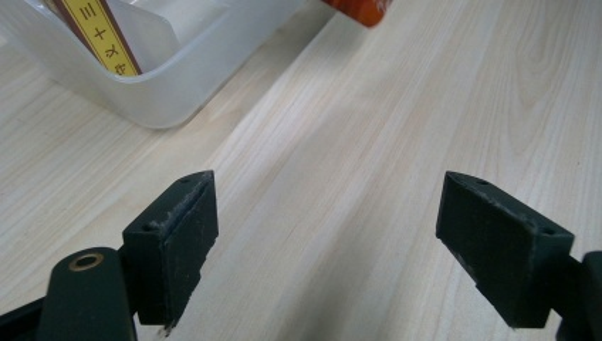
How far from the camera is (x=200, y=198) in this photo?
0.080 metres

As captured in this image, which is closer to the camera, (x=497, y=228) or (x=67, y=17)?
(x=497, y=228)

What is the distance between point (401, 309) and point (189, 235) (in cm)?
11.3

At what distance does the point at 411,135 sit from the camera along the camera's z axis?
0.195 m

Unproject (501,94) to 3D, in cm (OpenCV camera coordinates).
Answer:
(14.0, -5.3, 21.3)

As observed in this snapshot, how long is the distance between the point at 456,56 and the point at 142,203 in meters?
0.241

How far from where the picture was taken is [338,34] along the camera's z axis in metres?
0.248

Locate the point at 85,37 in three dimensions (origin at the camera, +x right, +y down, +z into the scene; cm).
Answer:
(-11.1, -6.9, 15.7)

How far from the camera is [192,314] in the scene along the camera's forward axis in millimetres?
143

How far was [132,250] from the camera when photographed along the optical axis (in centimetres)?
6.3

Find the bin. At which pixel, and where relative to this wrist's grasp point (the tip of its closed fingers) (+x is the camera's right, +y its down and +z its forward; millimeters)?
(178, 78), offset (-76, -57, 52)

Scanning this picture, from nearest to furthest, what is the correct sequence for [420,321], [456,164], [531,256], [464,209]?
[531,256], [464,209], [420,321], [456,164]

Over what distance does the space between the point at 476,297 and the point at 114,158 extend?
214mm

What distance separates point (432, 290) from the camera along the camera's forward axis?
0.485ft

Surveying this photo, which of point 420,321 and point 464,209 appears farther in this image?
point 420,321

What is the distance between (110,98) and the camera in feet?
0.582

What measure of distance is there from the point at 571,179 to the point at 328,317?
0.531 feet

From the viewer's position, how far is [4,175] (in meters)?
0.182
